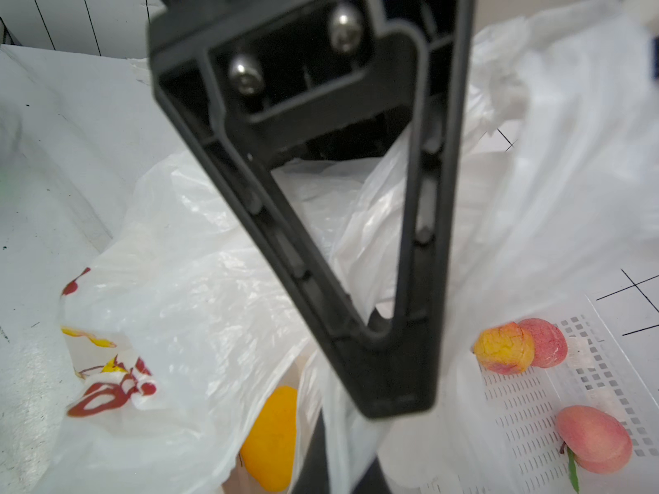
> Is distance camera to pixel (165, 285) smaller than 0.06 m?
No.
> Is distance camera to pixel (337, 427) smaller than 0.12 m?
Yes.
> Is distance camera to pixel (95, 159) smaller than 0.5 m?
Yes.
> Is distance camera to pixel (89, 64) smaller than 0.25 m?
No.
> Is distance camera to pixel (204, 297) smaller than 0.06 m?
No.
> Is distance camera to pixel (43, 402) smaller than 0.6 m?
Yes.
